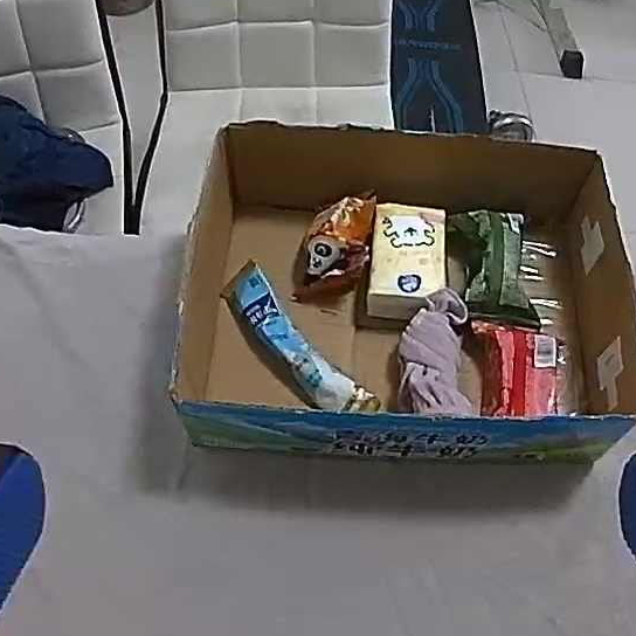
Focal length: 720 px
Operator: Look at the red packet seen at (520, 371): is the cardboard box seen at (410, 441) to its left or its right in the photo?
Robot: left
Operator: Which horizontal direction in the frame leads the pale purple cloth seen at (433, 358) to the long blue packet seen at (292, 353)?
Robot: left
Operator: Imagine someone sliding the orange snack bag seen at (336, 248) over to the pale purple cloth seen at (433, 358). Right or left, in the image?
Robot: right
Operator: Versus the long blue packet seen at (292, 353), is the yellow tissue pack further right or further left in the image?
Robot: right
